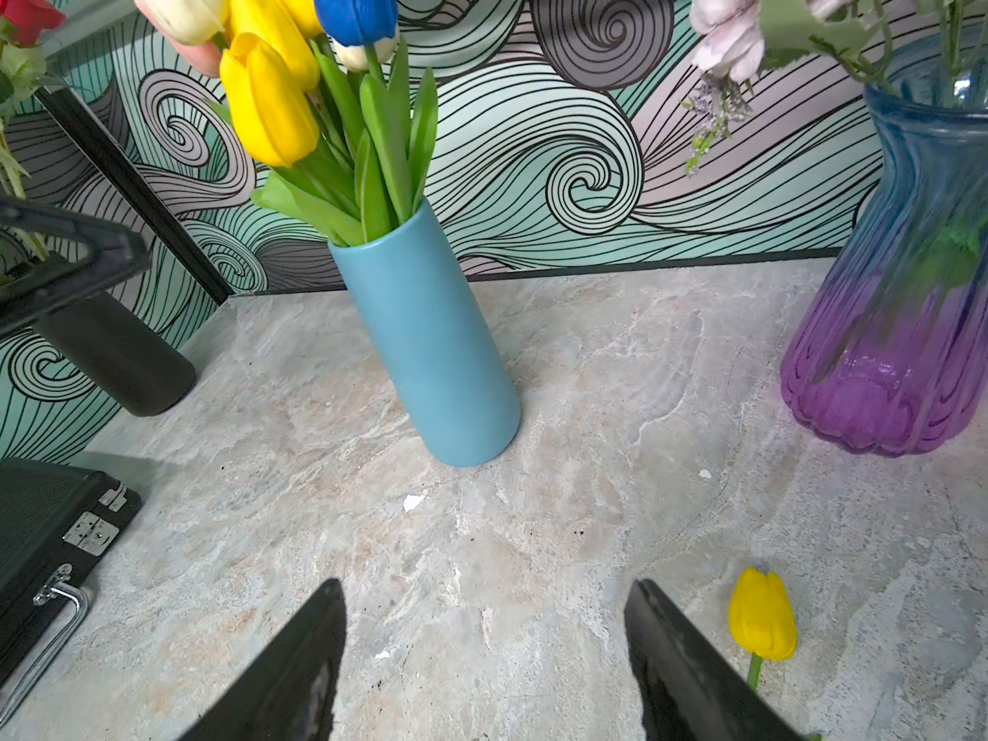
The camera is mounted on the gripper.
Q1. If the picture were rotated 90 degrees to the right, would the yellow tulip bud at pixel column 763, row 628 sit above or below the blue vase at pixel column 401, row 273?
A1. below

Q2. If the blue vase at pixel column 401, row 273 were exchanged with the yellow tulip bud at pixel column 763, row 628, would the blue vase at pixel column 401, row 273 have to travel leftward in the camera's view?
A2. no

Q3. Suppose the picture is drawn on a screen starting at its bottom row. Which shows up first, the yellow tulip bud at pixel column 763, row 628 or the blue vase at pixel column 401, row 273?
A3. the yellow tulip bud

